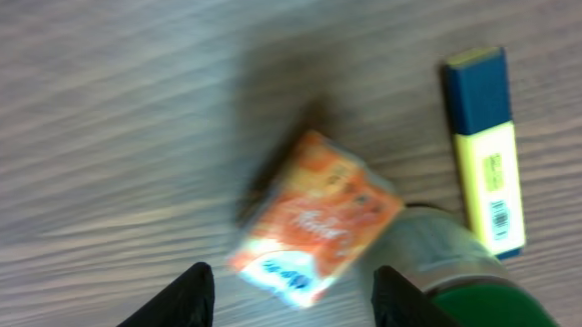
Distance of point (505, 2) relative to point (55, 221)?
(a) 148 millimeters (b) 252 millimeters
b
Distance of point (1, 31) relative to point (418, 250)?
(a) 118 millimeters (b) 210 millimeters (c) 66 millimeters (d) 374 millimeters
b
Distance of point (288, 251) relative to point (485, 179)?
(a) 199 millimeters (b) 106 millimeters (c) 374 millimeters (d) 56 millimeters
b
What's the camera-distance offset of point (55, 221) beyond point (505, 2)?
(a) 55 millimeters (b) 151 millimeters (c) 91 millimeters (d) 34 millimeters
d
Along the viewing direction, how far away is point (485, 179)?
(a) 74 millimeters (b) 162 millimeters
b
